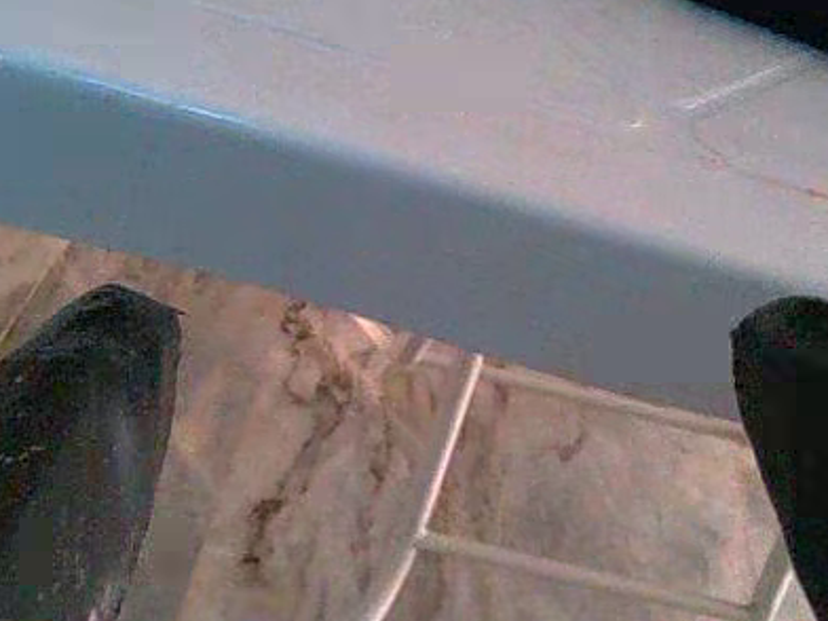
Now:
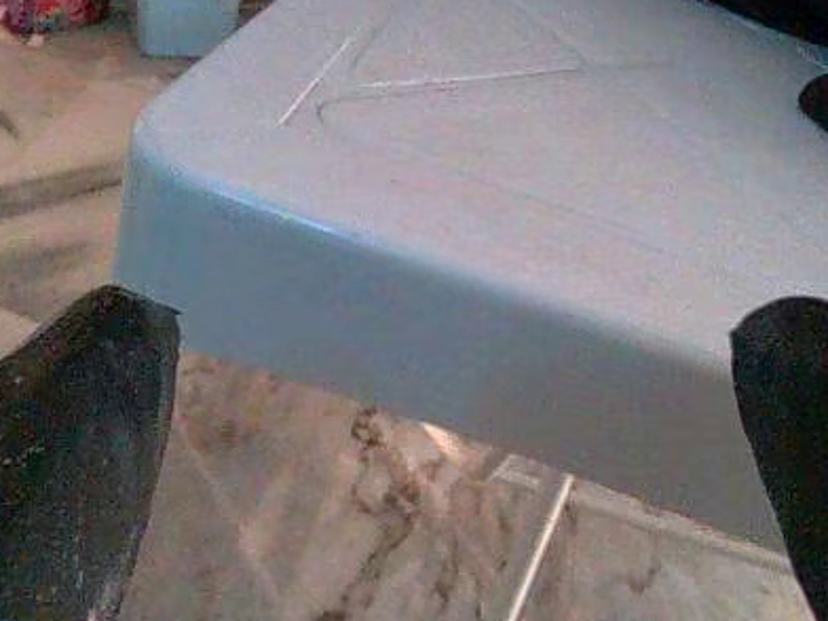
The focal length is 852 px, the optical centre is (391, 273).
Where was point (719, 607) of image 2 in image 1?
[642, 467]
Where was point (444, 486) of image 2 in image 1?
[375, 373]
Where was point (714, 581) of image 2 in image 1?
[638, 444]
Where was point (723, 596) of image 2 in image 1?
[646, 457]
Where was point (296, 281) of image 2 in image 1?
[35, 132]
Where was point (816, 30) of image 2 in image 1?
out of view
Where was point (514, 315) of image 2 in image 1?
[256, 152]
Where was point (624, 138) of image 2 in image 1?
out of view
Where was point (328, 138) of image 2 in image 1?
out of view
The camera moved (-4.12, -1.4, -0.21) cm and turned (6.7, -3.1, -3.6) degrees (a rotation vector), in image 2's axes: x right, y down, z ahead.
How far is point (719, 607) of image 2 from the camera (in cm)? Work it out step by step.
Same point in image 1: (642, 467)
Lens distortion: small
Corrected for the turn = (642, 467) rotated by (-6.7, 3.1, 3.6) degrees = (686, 598)
Shift in x = 686 - 719 = -33 px
Pixels from centre = 686 - 391 = 295 px
Depth = (focal length × move right - pixels from centre × move ahead) / shift = (852 × (-4.12) - 295 × (-0.21)) / (-33) = (-3510.24 - (-61.95)) / (-33) = -3448.29 / (-33) = 104.5 cm
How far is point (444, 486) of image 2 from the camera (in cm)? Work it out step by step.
Same point in image 1: (375, 373)
Lens distortion: small
Corrected for the turn = (375, 373) rotated by (-6.7, 3.1, 3.6) degrees = (412, 476)
Shift in x = 412 - 444 = -32 px
Pixels from centre = 412 - 391 = 21 px
Depth = (focal length × move right - pixels from centre × move ahead) / shift = (852 × (-4.12) - 21 × (-0.21)) / (-32) = (-3510.24 - (-4.41)) / (-32) = -3505.83 / (-32) = 109.6 cm
